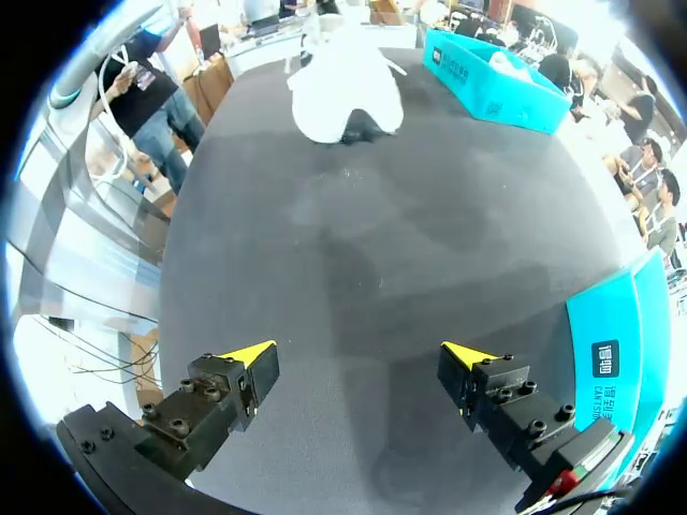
- depth of the point at (277,172): 331 millimetres
- depth at the point at (536,264): 263 millimetres
- nearer item, the point at (267,79) vs the point at (342,349): the point at (342,349)
- far object the point at (385,162) vs the point at (462,266): the point at (385,162)
- the point at (238,233) z-depth: 294 millimetres
